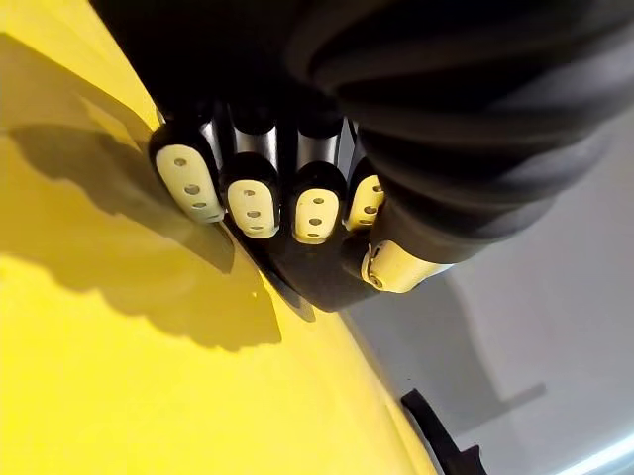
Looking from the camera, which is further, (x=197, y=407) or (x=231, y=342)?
(x=231, y=342)

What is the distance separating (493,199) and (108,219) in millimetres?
77

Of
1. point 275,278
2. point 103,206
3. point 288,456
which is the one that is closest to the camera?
point 103,206

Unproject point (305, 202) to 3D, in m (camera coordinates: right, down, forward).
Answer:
(-0.007, -0.017, 0.108)

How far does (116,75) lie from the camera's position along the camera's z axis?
130 mm

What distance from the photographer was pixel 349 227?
0.12 m

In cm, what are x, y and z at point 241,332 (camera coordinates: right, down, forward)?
(-2.8, 2.8, 10.0)

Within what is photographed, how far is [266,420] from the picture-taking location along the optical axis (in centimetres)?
8.0

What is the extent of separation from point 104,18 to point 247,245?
10.1cm

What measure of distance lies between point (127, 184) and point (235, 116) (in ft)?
0.14

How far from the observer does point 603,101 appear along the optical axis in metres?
0.04

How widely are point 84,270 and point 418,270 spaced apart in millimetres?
92

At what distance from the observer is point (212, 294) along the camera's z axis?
3.59 inches

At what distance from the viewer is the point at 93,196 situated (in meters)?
0.06

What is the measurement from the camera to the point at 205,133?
0.10m

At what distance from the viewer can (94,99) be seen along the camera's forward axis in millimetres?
118

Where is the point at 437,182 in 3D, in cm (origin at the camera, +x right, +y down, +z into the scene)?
(2.4, -1.4, 6.3)

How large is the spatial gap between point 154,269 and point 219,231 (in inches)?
2.72

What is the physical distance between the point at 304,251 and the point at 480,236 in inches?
3.90

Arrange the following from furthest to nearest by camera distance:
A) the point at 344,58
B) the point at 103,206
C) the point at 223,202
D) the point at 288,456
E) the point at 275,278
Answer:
the point at 275,278, the point at 223,202, the point at 288,456, the point at 103,206, the point at 344,58

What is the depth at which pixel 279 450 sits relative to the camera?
7.9 cm

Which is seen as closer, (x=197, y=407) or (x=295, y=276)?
(x=197, y=407)

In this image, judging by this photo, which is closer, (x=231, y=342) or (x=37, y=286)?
(x=37, y=286)
